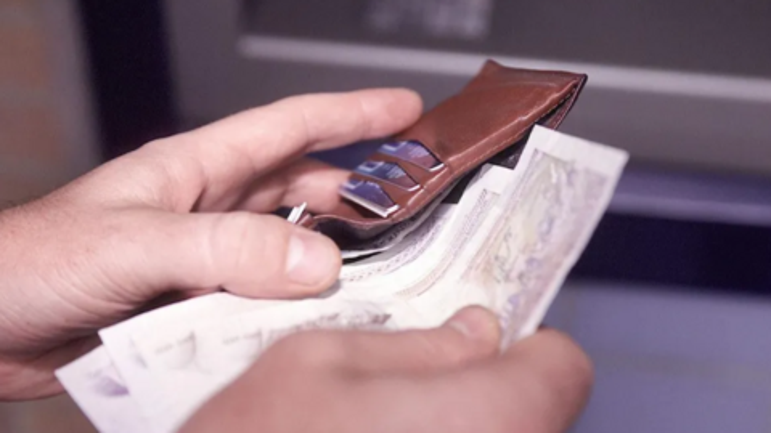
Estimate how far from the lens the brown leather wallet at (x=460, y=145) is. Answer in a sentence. The image puts the brown leather wallet at (x=460, y=145) at a depth of 15.6 in.
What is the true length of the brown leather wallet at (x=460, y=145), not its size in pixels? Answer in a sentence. Based on the photo, the length of the brown leather wallet at (x=460, y=145) is estimated at 4.1 in.
